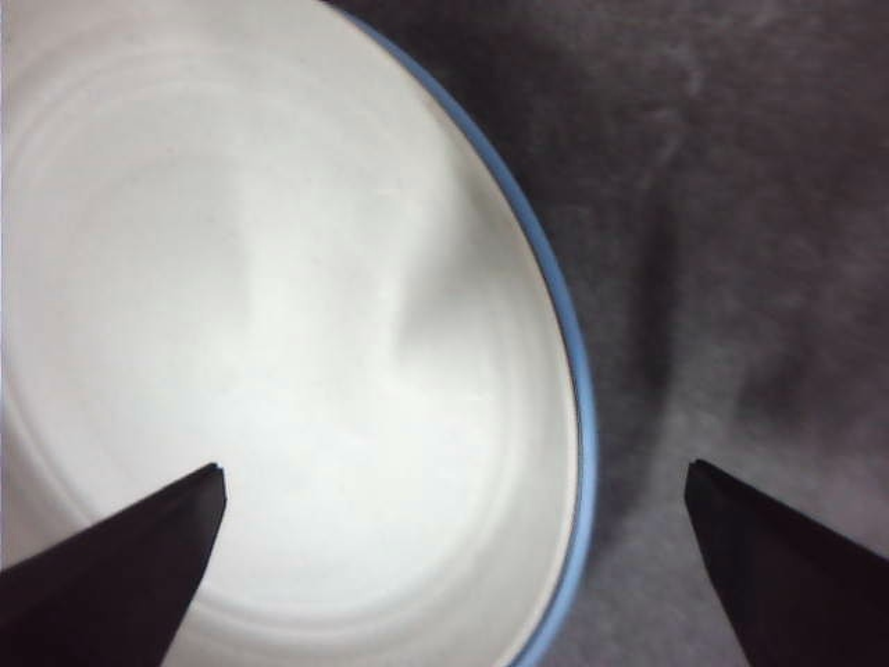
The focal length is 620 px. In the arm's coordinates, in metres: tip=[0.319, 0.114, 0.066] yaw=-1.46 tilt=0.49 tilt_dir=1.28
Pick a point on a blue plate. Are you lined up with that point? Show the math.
Blue plate: pixel (561, 335)
Going straight down, the gripper lands at: (517, 432)
Error right in the image: about 0.010 m
Error up in the image: about 0.025 m
Image right, in the arm's axes = (cos(yaw), sin(yaw)) = (cos(-1.46), sin(-1.46)) = (0.111, -0.994)
Image up, in the arm's axes = (-sin(yaw), cos(yaw)) = (0.994, 0.111)
Move = error right * image right + error up * image up = 0.010 * (0.111, -0.994) + 0.025 * (0.994, 0.111) = (0.026, -0.007) m
Target = tip + move = (0.319, 0.114) + (0.026, -0.007) = (0.345, 0.107) m
Distance to move = sqrt(0.026^2 + (-0.007)^2) = 0.027 m
Lined up (within 0.02 m)? 0.027 >= 0.02, so no
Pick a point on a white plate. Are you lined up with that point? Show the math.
White plate: pixel (277, 277)
Going straight down, the gripper lands at: (517, 432)
Error right in the image: about -0.074 m
Error up in the image: about 0.033 m
Image right, in the arm's axes = (cos(yaw), sin(yaw)) = (cos(-1.46), sin(-1.46)) = (0.111, -0.994)
Image up, in the arm's axes = (-sin(yaw), cos(yaw)) = (0.994, 0.111)
Move = error right * image right + error up * image up = -0.074 * (0.111, -0.994) + 0.033 * (0.994, 0.111) = (0.025, 0.077) m
Target = tip + move = (0.319, 0.114) + (0.025, 0.077) = (0.344, 0.191) m
Distance to move = sqrt(0.025^2 + 0.077^2) = 0.081 m
Lined up (within 0.02 m)? 0.081 >= 0.02, so no
